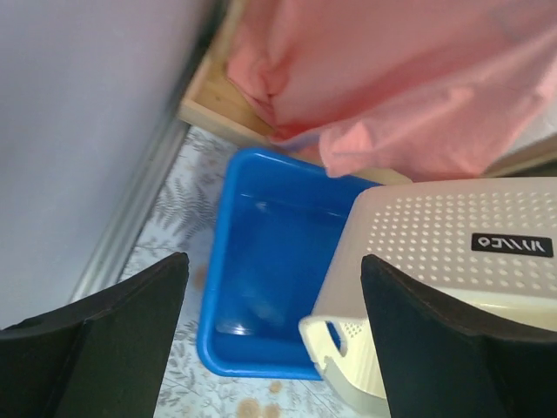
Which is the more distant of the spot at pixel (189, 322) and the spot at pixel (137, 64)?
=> That would be the spot at pixel (189, 322).
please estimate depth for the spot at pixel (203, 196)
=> Somewhere near 58.2 cm.
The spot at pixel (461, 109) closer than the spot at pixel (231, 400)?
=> Yes
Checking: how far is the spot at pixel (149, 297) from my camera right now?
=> Approximately 10.4 cm.
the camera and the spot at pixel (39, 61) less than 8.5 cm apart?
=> No
